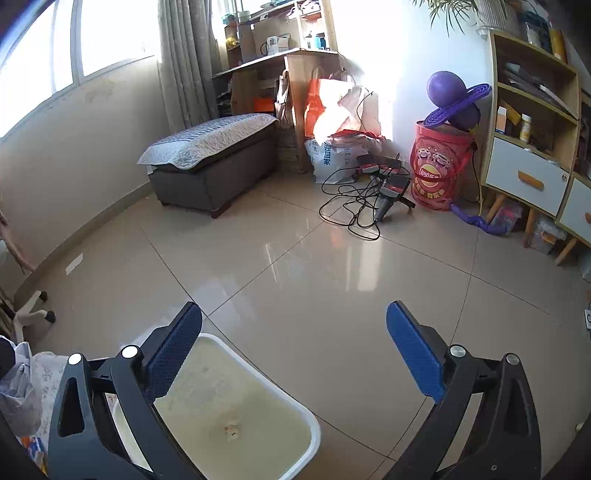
Where along the depth axis is point (365, 311), counting from the camera? Roughly is fine. Tell me briefly. -> 56 cm, roughly.
Point (178, 230) — depth? Roughly is fine. Tell me briefly. -> Approximately 98 cm.
Depth check: which is nearer the camera, point (472, 201) or point (385, 141)? Tell me briefly. -> Point (472, 201).
Is it the case that point (265, 86) is closer to the camera than point (150, 295)? -> no
Estimate how far from the lens point (472, 141) is. Roughly is fine. Tell me briefly. -> Roughly 64 cm.
